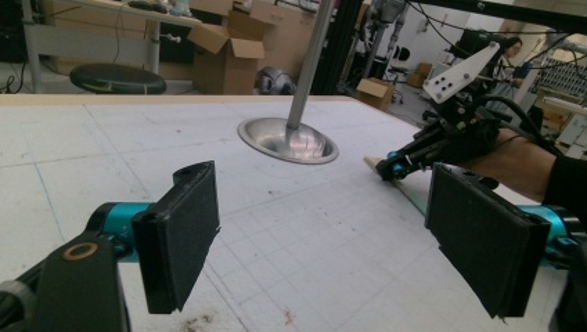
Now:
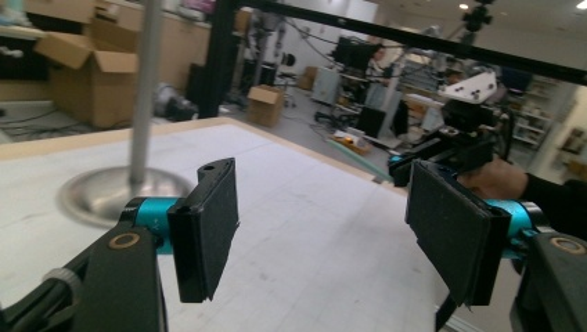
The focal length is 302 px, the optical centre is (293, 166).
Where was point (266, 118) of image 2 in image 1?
hidden
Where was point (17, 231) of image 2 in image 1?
[219, 147]
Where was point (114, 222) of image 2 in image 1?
[279, 153]
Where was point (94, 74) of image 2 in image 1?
[228, 58]
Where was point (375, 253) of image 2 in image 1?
hidden
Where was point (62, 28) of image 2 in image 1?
[208, 20]
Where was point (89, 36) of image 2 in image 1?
[226, 27]
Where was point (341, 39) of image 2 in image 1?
[466, 32]
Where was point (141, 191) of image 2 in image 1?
[293, 136]
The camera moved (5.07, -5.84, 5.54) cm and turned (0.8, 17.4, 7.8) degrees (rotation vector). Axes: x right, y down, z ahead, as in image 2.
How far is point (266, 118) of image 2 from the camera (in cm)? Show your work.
In image 1: hidden, so can't triangulate
Depth ≈ 308.1 cm
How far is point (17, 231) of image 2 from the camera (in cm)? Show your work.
In image 1: (219, 147)
Lens distortion: small
Without the rotation = (219, 147) rotated by (-0.8, -17.4, -7.8) degrees = (109, 167)
Parallax in x = 109 - 17 = 92 px
Pixels from centre = 109 - 293 = -184 px
Depth = (focal length × move right - pixels from centre × move ahead) / parallax = (302 × 5.07 - (-184) × 5.54) / 92 = (1531.14 - (-1019.36)) / 92 = 2550.5 / 92 = 27.7 cm
